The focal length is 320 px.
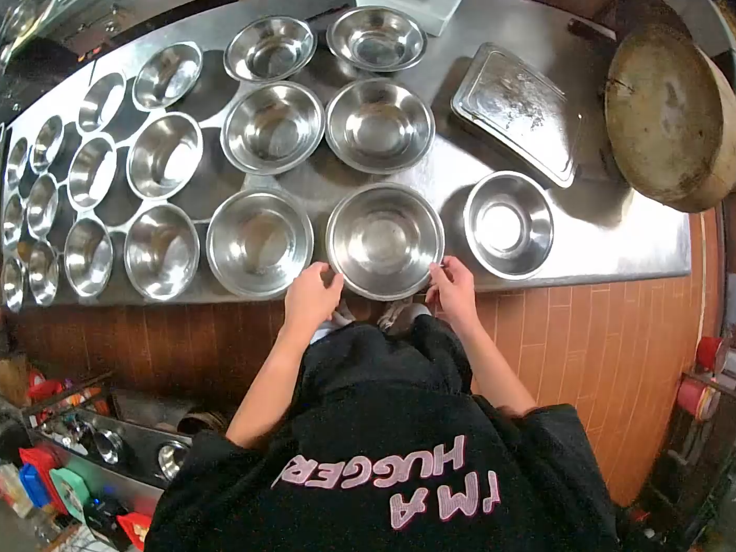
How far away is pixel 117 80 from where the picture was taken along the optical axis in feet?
1.615

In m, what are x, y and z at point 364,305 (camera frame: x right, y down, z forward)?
(-0.014, 0.135, 1.448)

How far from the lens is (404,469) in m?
0.265

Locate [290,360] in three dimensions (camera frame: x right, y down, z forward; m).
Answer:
(-0.107, 0.119, 0.431)

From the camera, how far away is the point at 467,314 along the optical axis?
0.479m

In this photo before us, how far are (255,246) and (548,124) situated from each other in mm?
640

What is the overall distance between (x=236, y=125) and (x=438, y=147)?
39.8cm

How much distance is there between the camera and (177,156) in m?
0.563

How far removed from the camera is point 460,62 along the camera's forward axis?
574 mm

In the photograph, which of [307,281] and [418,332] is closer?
[307,281]

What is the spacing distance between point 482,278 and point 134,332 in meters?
1.693

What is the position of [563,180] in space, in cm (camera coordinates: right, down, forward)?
(39.5, -19.0, 53.5)

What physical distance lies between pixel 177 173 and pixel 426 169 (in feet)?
1.669

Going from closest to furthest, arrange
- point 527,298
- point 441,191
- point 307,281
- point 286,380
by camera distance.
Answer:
point 286,380 < point 307,281 < point 441,191 < point 527,298

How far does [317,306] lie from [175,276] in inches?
12.34

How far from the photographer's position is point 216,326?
140.1 cm

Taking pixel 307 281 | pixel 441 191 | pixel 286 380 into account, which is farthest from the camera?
pixel 441 191

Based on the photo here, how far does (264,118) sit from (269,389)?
19.65 inches

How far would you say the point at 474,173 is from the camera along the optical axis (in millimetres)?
589

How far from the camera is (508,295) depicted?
138.2 centimetres

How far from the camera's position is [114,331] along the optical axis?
1333 mm

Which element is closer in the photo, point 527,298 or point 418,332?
point 418,332
